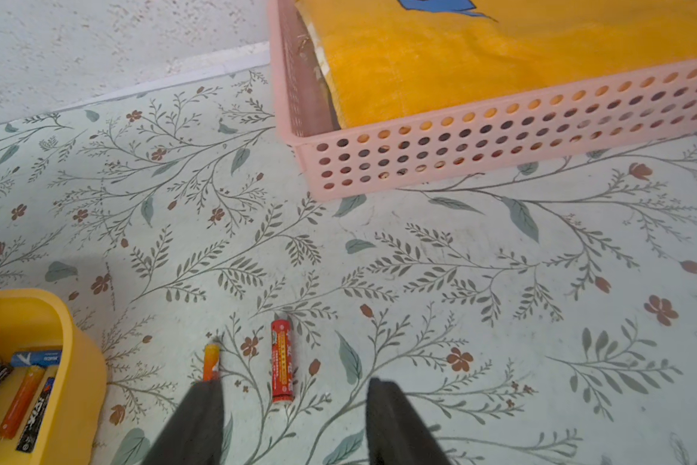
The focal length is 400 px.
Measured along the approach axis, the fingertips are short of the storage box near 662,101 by 21.6 cm.
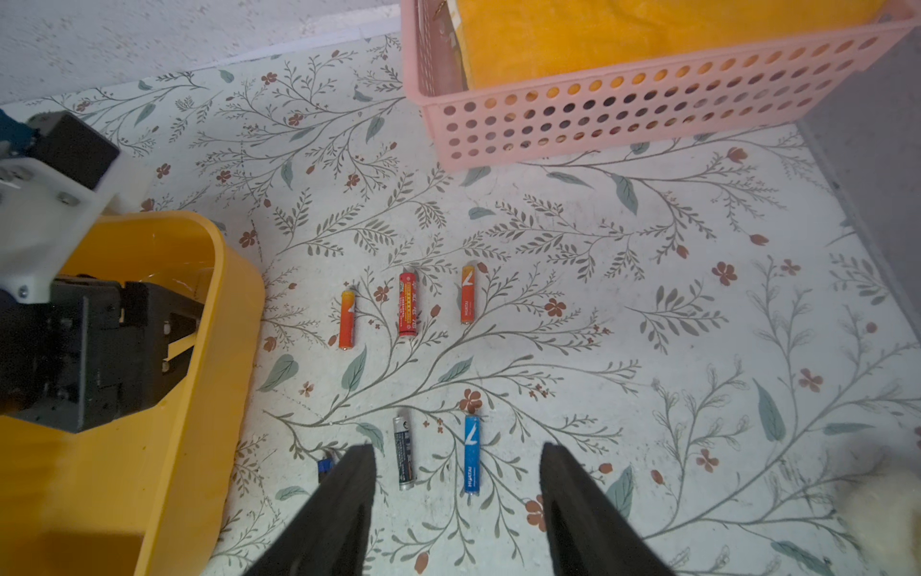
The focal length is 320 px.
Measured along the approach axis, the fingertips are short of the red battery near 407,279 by 16.7 cm.
